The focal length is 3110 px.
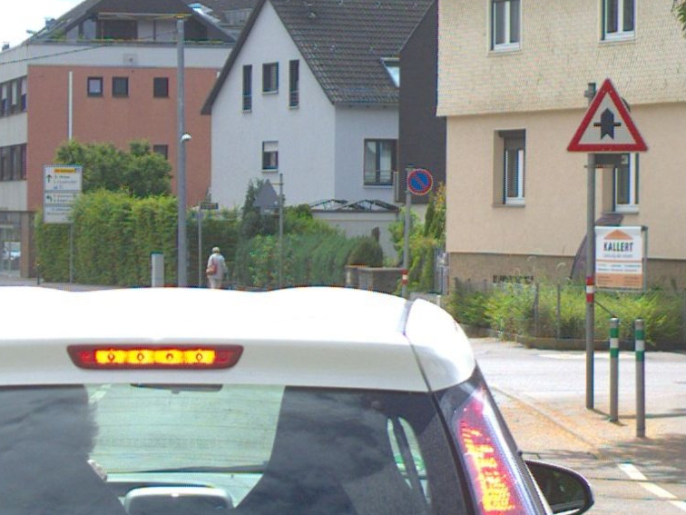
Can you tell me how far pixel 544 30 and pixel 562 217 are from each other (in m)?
3.44

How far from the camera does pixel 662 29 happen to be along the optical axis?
5241cm

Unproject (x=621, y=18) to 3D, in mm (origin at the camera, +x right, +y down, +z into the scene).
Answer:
(4764, -4068, 53510)

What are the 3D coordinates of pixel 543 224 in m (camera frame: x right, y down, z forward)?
(3.62, -0.58, 56.22)

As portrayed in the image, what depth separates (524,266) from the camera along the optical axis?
57028 mm

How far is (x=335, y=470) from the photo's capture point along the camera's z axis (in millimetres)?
5192

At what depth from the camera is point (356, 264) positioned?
78.2 m

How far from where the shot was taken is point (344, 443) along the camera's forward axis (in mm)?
5166

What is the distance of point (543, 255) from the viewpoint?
56.3 m

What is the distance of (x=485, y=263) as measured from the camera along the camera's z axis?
191 feet

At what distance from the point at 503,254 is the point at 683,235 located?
6.28 metres

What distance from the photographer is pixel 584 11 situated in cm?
5464

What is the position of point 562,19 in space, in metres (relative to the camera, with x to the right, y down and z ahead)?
(3.89, -4.20, 55.32)

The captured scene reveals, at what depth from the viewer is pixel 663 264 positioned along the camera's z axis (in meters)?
50.1
